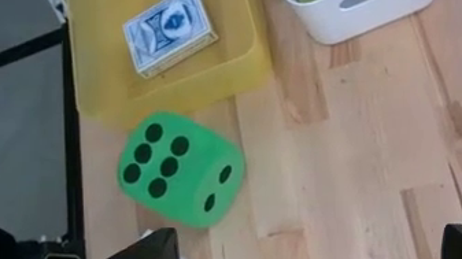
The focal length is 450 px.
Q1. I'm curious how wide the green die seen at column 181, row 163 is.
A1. The green die seen at column 181, row 163: about 0.104 m.

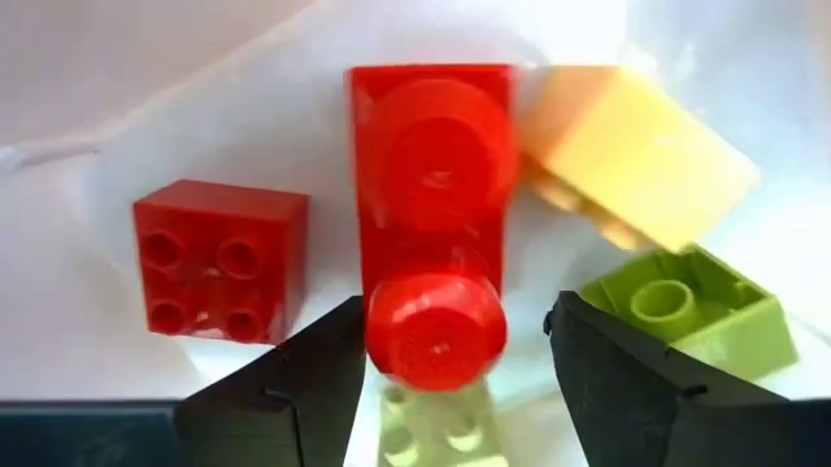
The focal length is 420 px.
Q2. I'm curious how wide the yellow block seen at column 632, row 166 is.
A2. The yellow block seen at column 632, row 166: about 0.023 m.

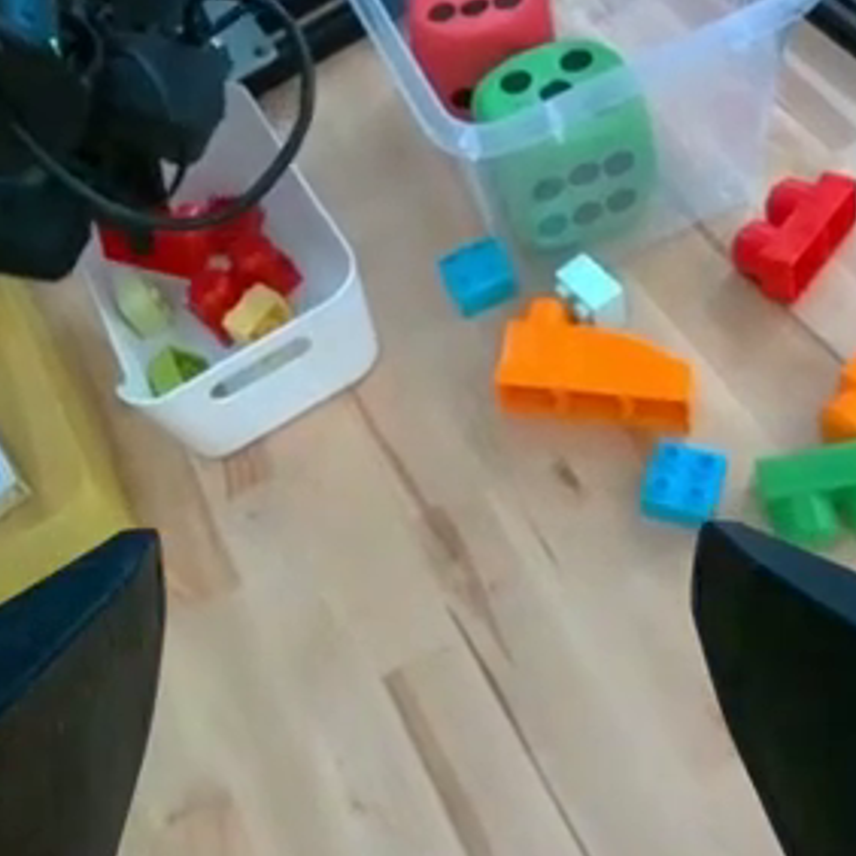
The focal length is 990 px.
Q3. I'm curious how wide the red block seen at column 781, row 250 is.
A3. The red block seen at column 781, row 250: about 0.041 m.

